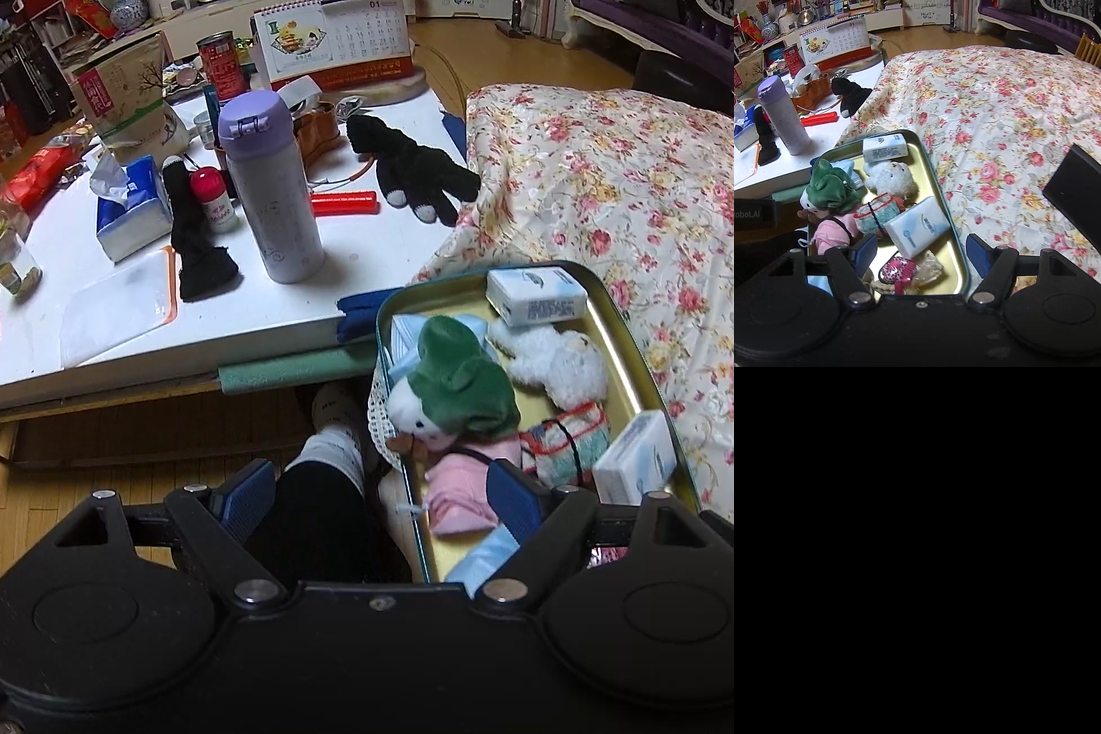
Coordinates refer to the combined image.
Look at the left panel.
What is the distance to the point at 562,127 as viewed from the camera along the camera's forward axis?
0.400 metres

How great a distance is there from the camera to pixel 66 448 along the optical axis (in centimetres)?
65.4

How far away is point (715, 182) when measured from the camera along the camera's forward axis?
12.05 inches

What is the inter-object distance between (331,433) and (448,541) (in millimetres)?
230

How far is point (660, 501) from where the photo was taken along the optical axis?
7.9 cm

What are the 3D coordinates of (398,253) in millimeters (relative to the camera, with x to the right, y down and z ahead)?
(31, -114, 418)

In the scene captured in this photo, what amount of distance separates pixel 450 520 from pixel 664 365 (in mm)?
206

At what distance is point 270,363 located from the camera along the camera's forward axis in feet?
1.385

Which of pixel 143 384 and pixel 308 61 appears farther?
pixel 308 61

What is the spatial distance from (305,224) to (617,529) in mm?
350

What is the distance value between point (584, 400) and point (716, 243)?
0.220 metres

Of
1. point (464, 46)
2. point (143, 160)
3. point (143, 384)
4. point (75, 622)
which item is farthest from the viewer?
point (464, 46)

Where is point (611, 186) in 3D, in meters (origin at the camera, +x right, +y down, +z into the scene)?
(0.242, -0.181, 0.341)

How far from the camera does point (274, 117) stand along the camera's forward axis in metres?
0.270

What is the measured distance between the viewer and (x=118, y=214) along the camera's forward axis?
43.0 cm

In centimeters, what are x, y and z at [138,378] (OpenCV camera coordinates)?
(-25.9, 1.2, 42.7)

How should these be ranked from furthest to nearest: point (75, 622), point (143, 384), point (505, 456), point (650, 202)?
point (143, 384), point (650, 202), point (505, 456), point (75, 622)

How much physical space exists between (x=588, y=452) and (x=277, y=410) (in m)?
0.512

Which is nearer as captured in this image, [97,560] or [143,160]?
[97,560]

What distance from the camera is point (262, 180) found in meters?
0.308

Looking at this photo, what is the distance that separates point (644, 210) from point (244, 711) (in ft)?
1.428

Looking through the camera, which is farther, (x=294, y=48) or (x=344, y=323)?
(x=294, y=48)

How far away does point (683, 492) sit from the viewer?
0.765ft
